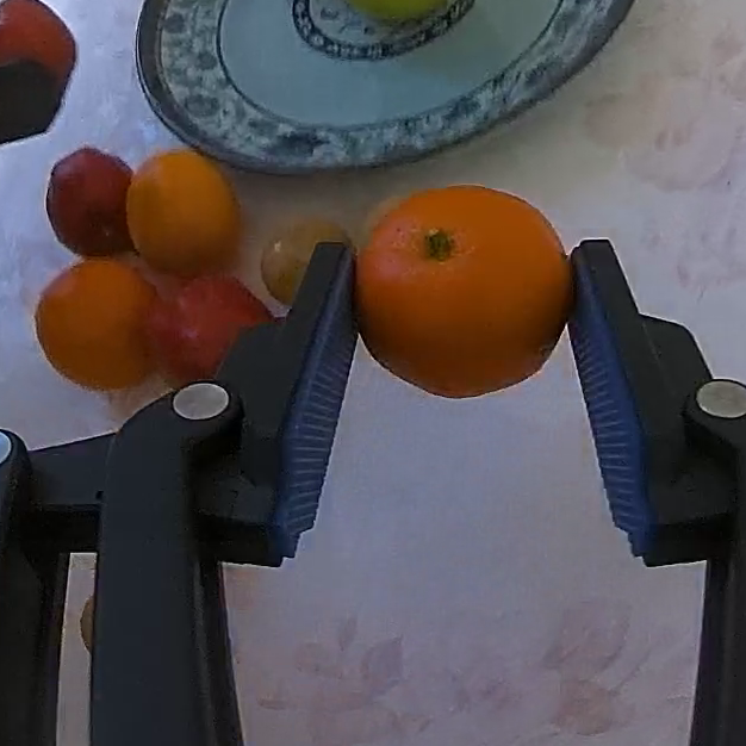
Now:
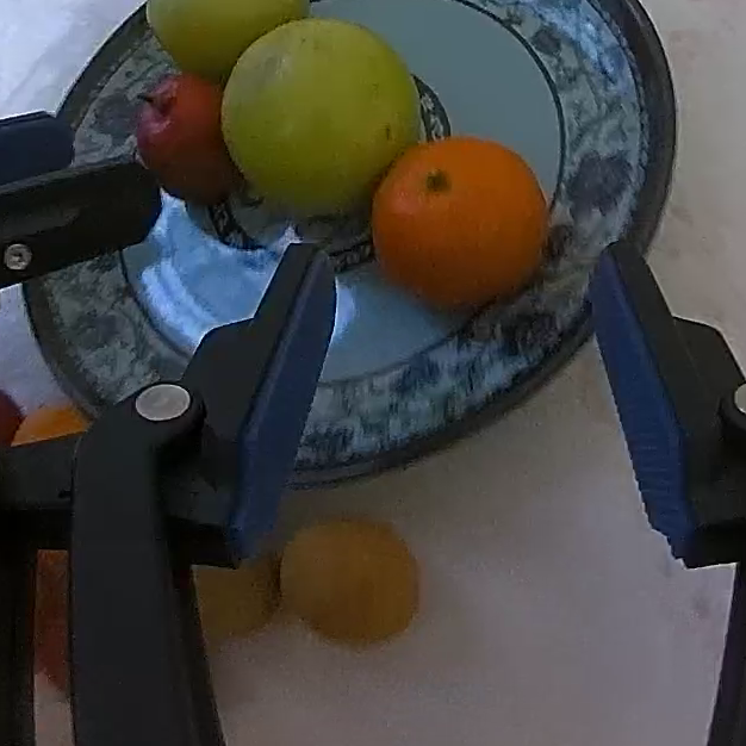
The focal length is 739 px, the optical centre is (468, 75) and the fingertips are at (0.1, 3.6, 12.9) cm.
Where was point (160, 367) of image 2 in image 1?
[257, 128]
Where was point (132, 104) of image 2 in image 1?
out of view
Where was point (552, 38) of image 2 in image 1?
out of view
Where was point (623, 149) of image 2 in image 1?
out of view
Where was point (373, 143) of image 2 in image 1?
out of view
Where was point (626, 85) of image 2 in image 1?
out of view
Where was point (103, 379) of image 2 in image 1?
[210, 132]
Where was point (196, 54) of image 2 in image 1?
out of view
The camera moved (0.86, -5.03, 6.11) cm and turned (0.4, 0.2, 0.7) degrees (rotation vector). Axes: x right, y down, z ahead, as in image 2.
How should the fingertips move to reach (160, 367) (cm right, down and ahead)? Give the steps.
Same point in image 1: (257, 128)
Lens distortion: too large to triangulate
Estimated depth: about 15.3 cm
Right of the camera: about -7.3 cm
Down from the camera: about 6.9 cm
Offset = (right, down, depth) - fingertips = (-7.3, 6.9, 15.3) - (0.1, 3.6, 12.9) = (-7.4, 3.3, 2.4) cm
Between the fingers? no
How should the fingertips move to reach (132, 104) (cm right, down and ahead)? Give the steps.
Same point in image 1: out of view, so can't triangulate
Estimated depth: about 21.2 cm
Right of the camera: about -10.4 cm
Down from the camera: about 0.9 cm
Offset = (right, down, depth) - fingertips = (-10.4, 0.9, 21.2) - (0.1, 3.6, 12.9) = (-10.5, -2.7, 8.3) cm
Between the fingers? no
